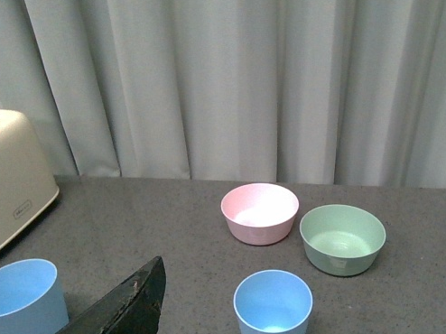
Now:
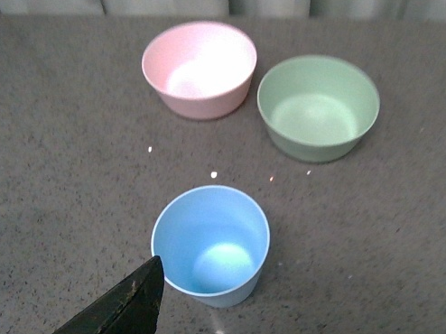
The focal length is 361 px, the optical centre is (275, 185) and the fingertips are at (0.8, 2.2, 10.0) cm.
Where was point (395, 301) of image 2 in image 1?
out of view
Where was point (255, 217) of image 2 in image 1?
[302, 293]
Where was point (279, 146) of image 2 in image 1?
[314, 264]
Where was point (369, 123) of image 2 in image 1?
[379, 245]
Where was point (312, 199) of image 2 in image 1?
[340, 301]
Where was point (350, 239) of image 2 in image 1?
[371, 330]
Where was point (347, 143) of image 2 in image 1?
[364, 258]
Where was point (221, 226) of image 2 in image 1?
[275, 307]
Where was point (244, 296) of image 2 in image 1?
out of view
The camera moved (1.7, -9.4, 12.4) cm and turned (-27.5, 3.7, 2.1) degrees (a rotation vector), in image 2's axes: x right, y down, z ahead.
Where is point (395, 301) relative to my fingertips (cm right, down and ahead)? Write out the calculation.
Match in image 1: out of view, so can't triangulate
Depth by eye ≈ 29.3 cm
Right of the camera = (x − centre x) × depth ÷ focal length = (395 − 275) × 29.3 ÷ 361 = 9.7 cm
Down from the camera = (y − centre y) × depth ÷ focal length = (301 − 185) × 29.3 ÷ 361 = 9.4 cm
Offset = (right, down, depth) − fingertips = (9.7, 9.4, 29.3) − (0.8, 2.2, 10.0) = (8.9, 7.2, 19.3) cm
Is that point where the fingertips would close? no
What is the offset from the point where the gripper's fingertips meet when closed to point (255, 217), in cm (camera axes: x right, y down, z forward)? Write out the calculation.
Match in image 1: (302, 293)
Lens distortion: small
Corrected for the turn = (302, 293) rotated by (27.5, -3.7, -2.1) degrees = (278, 115)
Shift in y = 115 − 217 = -102 px
Pixels from centre = 115 − 185 = -70 px
Depth = (focal length × move down − pixels from centre × move ahead) ÷ shift = (361 × (-9.4) − (-70) × 12.4) ÷ (-102) = (-3393.4 − (-868)) ÷ (-102) = -2525.4 ÷ (-102) = 24.8 cm
Right of the camera = (x − centre x) × depth ÷ focal length = (255 − 275) × 24.8 ÷ 361 = -1.4 cm
Down from the camera = (y − centre y) × depth ÷ focal length = (217 − 185) × 24.8 ÷ 361 = 2.2 cm
Offset = (right, down, depth) − fingertips = (-1.4, 2.2, 24.8) − (0.8, 2.2, 10.0) = (-2.2, 0.0, 14.8) cm
Is that point where the fingertips would close? no
